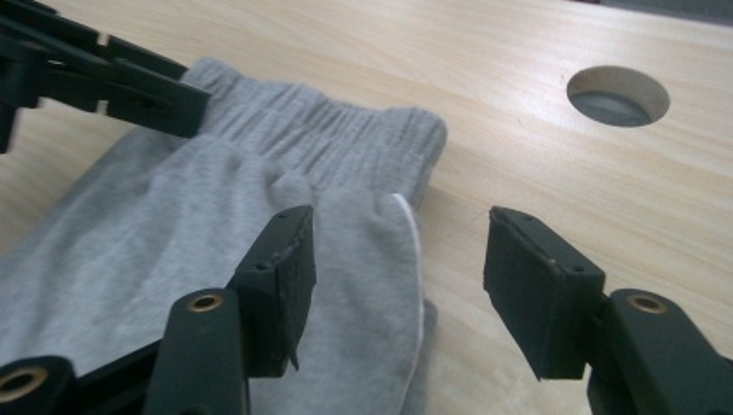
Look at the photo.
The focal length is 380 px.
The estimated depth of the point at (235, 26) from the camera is 0.29 m.
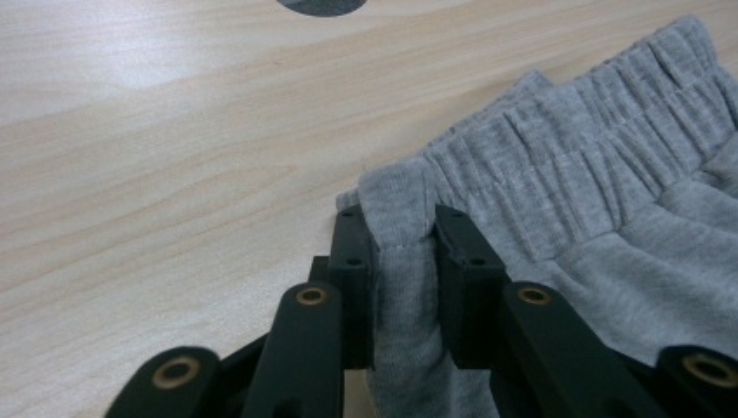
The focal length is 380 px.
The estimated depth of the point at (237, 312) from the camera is 0.11 m.
